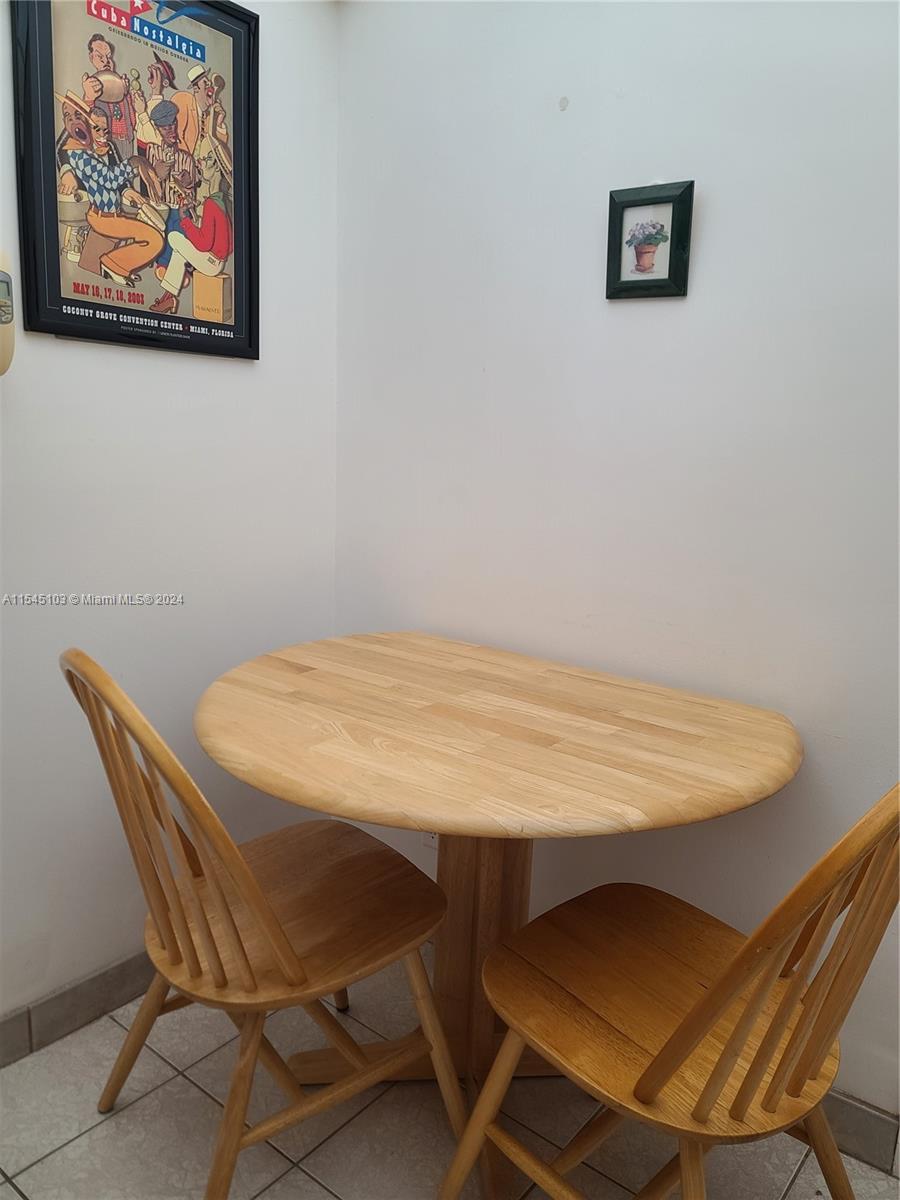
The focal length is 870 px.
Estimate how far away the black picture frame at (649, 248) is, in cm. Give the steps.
Endpoints: (649, 185), (649, 299)
Actual span ≈ 19.4 cm
Span in pixels = 299 - 185 = 114 px
Distance = focal length × actual span / span in pixels = 870 × 19.4 / 114 = 148.1 cm
